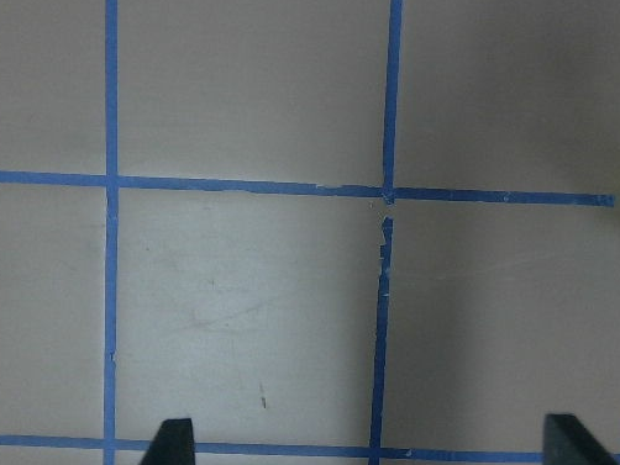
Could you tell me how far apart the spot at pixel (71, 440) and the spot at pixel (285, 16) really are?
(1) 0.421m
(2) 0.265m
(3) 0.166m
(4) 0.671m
1
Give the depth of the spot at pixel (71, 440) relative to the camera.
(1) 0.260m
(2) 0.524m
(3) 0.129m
2
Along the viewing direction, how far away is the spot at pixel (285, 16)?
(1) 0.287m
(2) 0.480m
2
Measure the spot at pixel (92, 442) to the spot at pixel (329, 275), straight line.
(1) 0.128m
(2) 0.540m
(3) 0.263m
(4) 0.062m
3
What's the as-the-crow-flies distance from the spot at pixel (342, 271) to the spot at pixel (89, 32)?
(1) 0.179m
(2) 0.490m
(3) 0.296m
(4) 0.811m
3
